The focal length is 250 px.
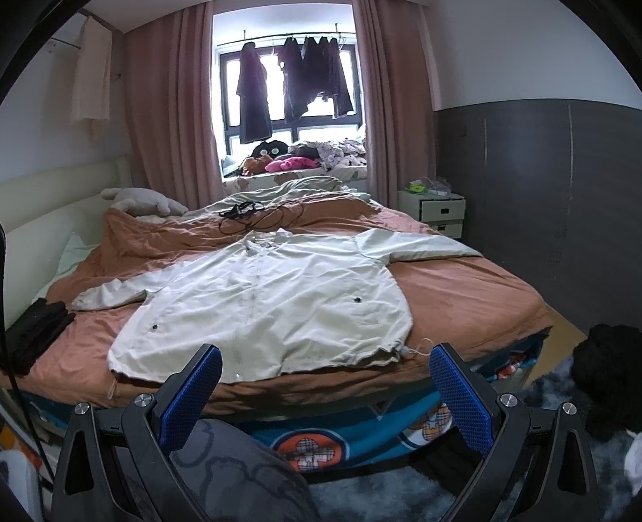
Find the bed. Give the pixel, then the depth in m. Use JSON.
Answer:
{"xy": [466, 286], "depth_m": 0.550}

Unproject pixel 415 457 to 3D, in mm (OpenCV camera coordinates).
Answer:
(259, 532, 507)

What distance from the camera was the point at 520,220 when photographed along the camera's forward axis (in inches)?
48.08

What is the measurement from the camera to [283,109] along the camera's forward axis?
2.33 metres

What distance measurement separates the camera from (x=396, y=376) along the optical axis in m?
0.37

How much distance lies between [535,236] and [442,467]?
1360 millimetres

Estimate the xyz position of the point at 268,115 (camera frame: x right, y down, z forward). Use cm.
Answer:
(-51.2, -143.7, 218.3)

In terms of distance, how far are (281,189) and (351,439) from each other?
150.5 cm

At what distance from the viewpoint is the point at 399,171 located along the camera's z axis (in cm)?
192.1

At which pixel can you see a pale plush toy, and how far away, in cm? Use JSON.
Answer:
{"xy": [144, 201], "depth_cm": 121.4}

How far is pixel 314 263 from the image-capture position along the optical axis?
0.73 m

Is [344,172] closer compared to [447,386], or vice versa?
[447,386]

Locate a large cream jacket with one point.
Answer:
[259, 308]

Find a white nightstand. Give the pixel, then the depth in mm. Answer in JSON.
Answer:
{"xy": [437, 213], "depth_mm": 1688}

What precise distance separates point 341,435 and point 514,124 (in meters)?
1.79

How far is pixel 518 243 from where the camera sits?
1261 mm

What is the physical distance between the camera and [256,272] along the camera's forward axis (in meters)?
0.73

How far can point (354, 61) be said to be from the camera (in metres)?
2.05

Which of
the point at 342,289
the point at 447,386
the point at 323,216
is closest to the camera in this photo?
the point at 447,386

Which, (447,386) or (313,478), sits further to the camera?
(313,478)

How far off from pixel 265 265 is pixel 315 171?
1419 mm
